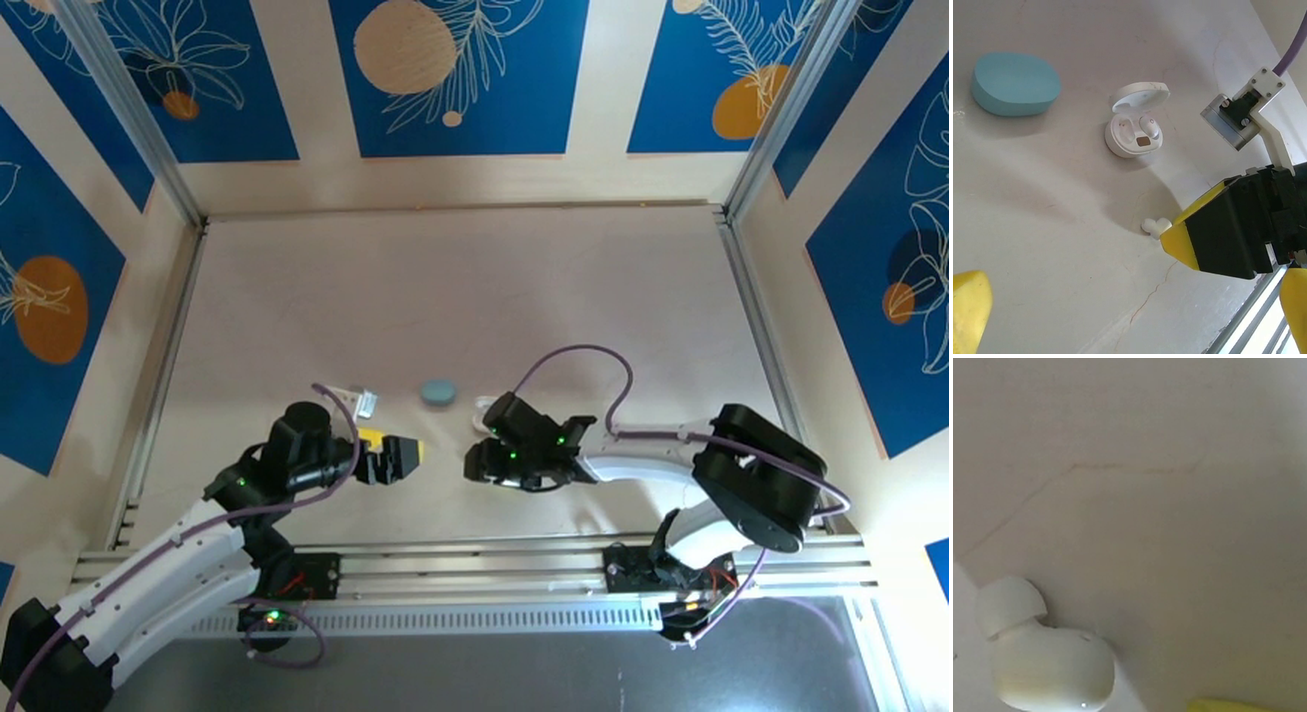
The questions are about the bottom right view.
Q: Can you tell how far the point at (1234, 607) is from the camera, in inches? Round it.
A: around 3in
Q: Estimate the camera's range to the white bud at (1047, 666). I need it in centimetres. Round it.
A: around 9cm
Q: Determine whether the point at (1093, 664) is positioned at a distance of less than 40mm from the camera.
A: no
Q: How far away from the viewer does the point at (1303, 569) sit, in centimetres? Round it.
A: around 8cm
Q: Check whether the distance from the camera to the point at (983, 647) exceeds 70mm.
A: yes
